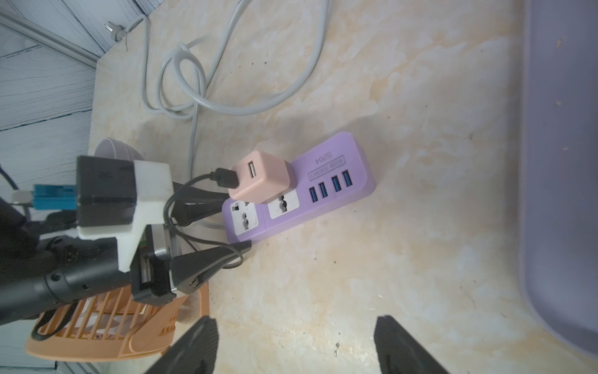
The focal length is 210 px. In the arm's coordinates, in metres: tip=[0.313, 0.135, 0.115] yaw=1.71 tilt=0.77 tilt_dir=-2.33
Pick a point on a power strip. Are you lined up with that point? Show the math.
Power strip: at (333, 174)
Spot straight below the gripper: (358, 270)
Gap right in the picture: about -0.009 m
Gap up in the picture: about 0.074 m
Picture right, in the arm's axes = (cos(yaw), sin(yaw)) = (cos(1.71), sin(1.71)) = (-0.139, 0.990)
Picture up, in the arm's axes = (-sin(yaw), cos(yaw)) = (-0.990, -0.139)
Move = gap right * picture right + gap up * picture up = -0.009 * (-0.139, 0.990) + 0.074 * (-0.990, -0.139) = (-0.072, -0.019) m
Goal = tip + move = (0.313, 0.135) + (-0.072, -0.019) = (0.241, 0.116) m
Length of the move = sqrt((-0.072)^2 + (-0.019)^2) = 0.074 m
Lined up (within 0.02 m)? 0.074 >= 0.02, so no
